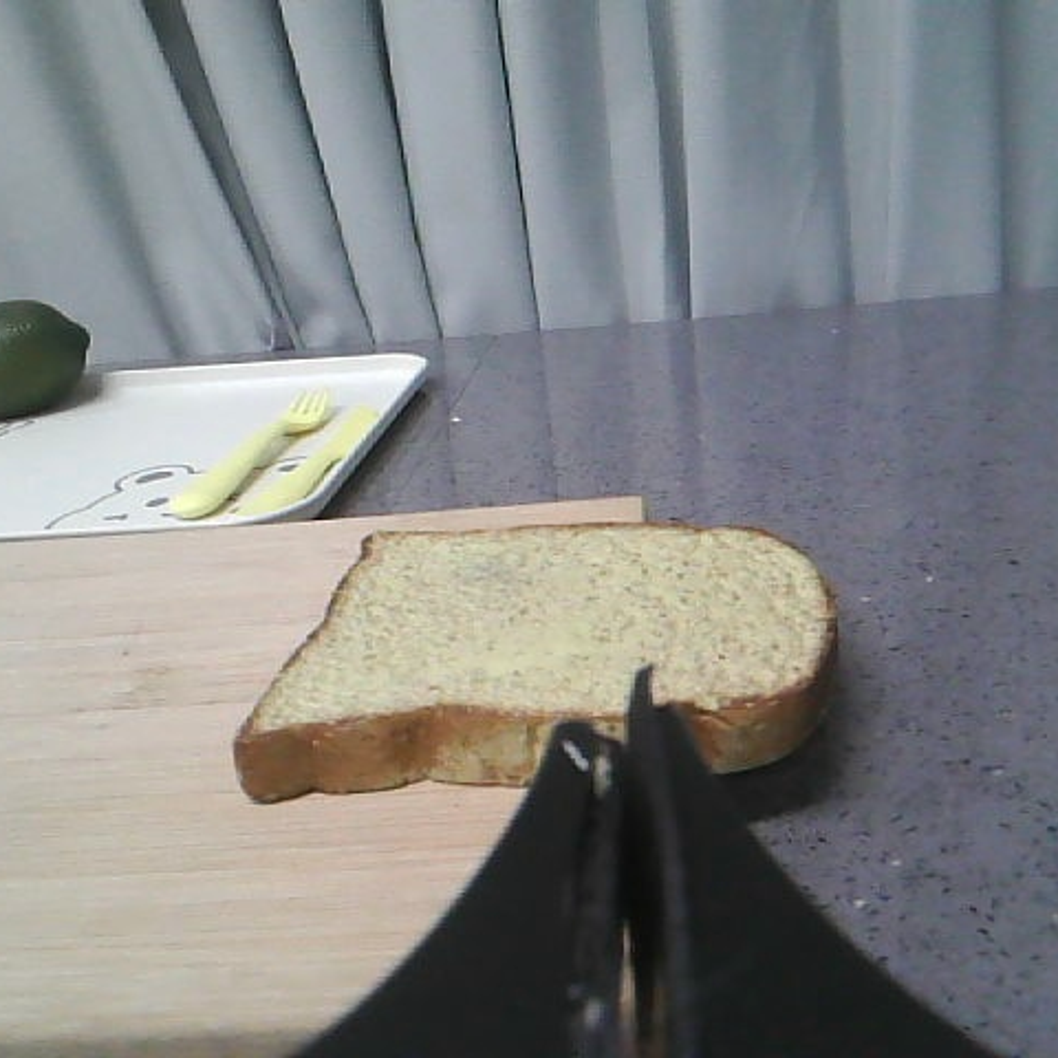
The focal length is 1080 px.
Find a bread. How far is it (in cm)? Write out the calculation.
Position in the image: (552, 640)
Endpoints: (281, 670), (835, 633)
Span in pixels = sqrt((835 - 281)^2 + (670 - 633)^2) = 555 px
Physical span ≈ 14.0 cm
Depth = focal length * physical span / span in pixels = 1080 * 14.0 / 555 = 27.2 cm
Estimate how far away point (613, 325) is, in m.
0.776
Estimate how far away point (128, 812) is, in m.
0.258
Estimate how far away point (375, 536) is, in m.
0.348
